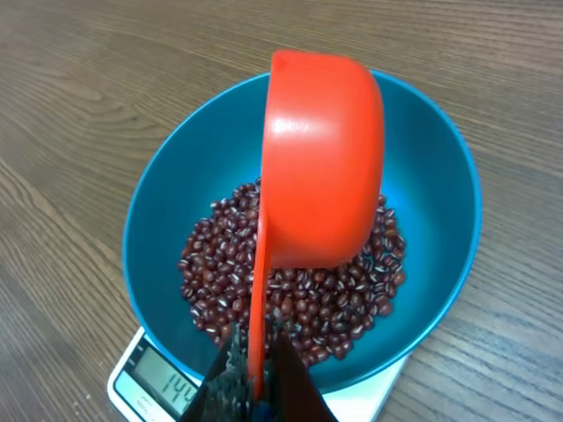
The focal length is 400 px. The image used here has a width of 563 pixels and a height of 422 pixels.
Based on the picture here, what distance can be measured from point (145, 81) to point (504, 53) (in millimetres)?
341

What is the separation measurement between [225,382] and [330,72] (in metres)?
0.074

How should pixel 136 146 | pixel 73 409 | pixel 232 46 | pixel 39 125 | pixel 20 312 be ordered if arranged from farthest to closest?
pixel 39 125, pixel 232 46, pixel 136 146, pixel 20 312, pixel 73 409

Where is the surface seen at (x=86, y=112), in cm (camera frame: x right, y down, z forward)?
(-21.6, -10.9, 42.7)

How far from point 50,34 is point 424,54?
49.5 centimetres

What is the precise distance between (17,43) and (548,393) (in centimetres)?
70.2

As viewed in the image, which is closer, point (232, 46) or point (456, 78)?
point (456, 78)

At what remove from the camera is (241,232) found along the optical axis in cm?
23.2

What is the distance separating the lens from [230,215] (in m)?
0.247

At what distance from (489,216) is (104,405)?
288 mm

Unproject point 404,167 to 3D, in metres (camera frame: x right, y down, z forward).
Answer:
(0.068, -0.024, 0.220)

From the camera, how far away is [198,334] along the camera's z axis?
0.192 metres

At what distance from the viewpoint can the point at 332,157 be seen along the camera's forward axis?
0.090 meters

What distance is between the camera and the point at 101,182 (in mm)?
370

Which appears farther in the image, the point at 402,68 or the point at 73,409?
the point at 402,68

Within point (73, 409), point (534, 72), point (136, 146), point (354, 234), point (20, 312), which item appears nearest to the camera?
point (354, 234)

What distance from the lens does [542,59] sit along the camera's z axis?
302mm

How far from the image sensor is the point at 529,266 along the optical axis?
23.9cm

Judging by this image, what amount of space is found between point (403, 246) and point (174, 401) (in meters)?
0.165

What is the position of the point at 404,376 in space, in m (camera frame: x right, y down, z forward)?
(0.071, 0.095, 0.230)

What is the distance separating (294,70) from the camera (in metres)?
0.097

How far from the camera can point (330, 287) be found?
8.26 inches

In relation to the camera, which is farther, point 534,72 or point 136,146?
point 136,146
